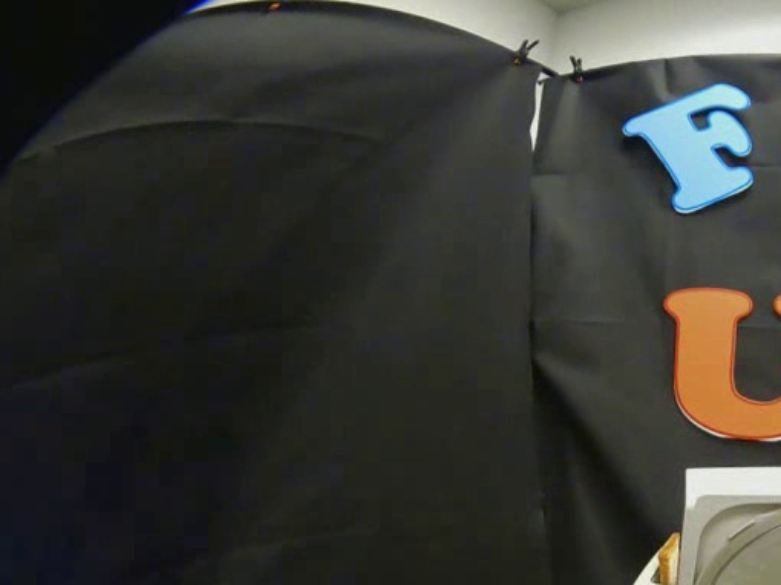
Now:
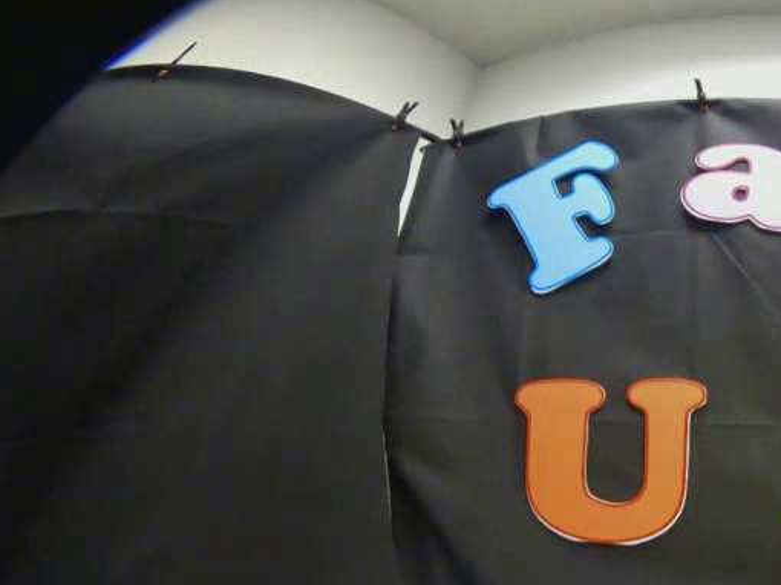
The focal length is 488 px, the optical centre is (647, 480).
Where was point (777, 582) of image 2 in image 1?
out of view
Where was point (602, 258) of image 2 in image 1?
[743, 185]
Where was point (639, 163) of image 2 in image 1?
[769, 106]
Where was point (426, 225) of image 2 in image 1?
[558, 149]
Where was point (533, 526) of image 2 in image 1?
[680, 422]
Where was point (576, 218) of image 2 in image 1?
[715, 149]
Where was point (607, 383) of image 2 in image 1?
[753, 294]
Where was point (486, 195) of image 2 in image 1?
[620, 124]
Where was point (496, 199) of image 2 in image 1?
[632, 128]
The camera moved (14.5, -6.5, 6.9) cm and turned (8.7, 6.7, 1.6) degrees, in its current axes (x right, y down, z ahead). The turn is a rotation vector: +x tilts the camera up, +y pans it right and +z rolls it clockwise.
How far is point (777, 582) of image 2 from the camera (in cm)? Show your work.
Same point in image 1: out of view, so can't triangulate
Depth ≈ 72.4 cm
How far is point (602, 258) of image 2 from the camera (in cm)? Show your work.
Same point in image 1: (743, 185)
Lens distortion: too large to triangulate
Depth ≈ 74.8 cm
